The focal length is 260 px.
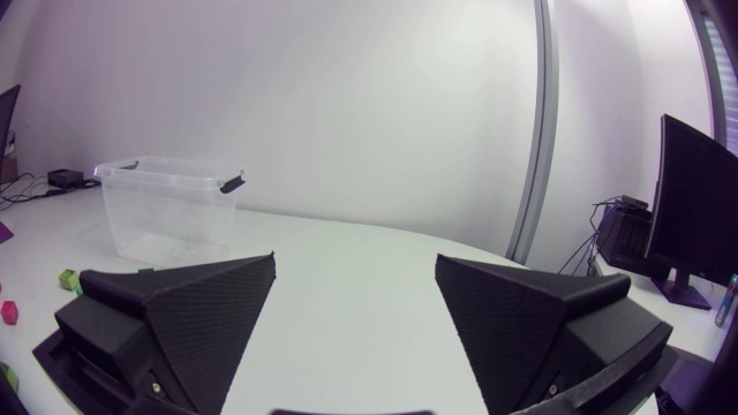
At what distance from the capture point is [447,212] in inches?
33.49

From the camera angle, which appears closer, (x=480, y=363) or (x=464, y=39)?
(x=480, y=363)

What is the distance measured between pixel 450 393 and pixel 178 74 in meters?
1.041

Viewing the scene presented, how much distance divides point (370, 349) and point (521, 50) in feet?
3.434

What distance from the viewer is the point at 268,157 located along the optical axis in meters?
0.760

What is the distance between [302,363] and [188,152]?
764mm

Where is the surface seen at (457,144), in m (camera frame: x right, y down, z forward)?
(0.320, -0.161, 0.801)

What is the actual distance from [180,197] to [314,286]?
266 mm

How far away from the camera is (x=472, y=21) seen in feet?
2.300

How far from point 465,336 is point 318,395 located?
0.224m

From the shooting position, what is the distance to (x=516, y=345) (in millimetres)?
50

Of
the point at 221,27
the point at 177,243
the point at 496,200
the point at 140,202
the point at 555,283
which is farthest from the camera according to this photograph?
the point at 496,200

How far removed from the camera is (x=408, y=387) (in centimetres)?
23.3

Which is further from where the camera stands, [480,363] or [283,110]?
[283,110]

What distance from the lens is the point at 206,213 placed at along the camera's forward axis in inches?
13.79

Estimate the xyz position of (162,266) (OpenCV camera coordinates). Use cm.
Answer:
(-36.0, 13.3, 36.8)

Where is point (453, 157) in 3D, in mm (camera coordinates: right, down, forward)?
(309, -120, 810)

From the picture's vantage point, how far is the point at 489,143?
809 millimetres

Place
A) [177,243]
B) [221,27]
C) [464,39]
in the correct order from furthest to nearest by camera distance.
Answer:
[464,39] → [221,27] → [177,243]

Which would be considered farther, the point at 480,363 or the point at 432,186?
the point at 432,186

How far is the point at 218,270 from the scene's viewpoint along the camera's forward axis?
6.4 cm

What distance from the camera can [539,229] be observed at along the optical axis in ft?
2.893

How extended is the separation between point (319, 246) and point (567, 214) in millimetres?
1053
